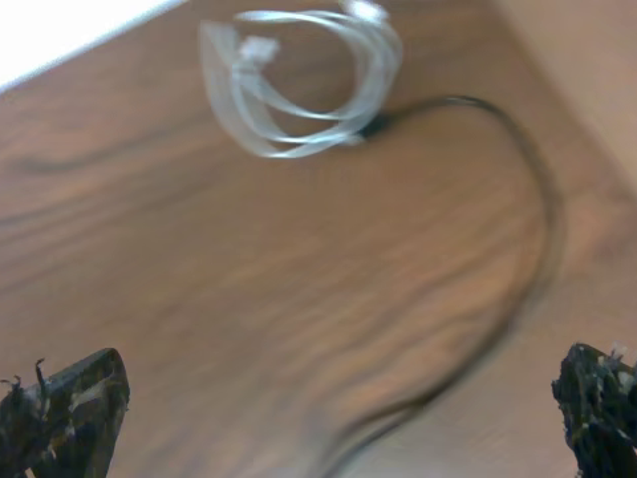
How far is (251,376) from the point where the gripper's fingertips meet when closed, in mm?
218

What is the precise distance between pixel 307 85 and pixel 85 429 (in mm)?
302

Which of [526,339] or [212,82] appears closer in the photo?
[526,339]

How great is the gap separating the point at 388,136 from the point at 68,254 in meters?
0.26

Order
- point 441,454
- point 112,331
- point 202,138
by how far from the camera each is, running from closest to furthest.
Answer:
point 441,454 → point 112,331 → point 202,138

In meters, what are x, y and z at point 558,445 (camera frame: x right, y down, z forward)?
(0.157, 0.135, 0.274)

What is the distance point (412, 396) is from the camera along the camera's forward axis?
287mm

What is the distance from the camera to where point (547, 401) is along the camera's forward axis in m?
0.28

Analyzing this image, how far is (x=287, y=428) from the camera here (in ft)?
0.95

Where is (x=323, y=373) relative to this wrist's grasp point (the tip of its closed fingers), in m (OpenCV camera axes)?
(0.000, 0.058, 0.200)

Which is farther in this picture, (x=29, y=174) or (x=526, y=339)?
(x=29, y=174)

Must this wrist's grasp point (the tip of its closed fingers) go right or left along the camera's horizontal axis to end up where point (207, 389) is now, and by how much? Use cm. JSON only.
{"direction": "left", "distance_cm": 7.9}

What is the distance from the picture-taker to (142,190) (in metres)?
0.33

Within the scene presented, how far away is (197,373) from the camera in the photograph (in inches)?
11.89

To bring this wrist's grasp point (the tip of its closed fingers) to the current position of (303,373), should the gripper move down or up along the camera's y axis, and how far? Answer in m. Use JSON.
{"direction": "down", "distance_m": 0.058}

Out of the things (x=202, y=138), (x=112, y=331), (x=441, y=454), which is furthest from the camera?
(x=202, y=138)

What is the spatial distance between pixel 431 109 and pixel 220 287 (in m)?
0.21

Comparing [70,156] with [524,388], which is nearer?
[524,388]

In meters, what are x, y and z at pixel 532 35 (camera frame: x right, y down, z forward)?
(0.166, -0.157, 0.323)

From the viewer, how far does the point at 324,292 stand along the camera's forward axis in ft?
1.00

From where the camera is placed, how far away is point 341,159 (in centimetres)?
32.4

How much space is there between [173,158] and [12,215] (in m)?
0.13

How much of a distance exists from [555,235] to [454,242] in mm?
72

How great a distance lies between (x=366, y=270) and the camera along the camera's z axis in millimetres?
306

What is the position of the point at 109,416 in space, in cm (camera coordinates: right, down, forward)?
(-4.2, 3.6, 8.9)

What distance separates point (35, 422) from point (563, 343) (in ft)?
1.00

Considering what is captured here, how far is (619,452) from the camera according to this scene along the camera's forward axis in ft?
0.26
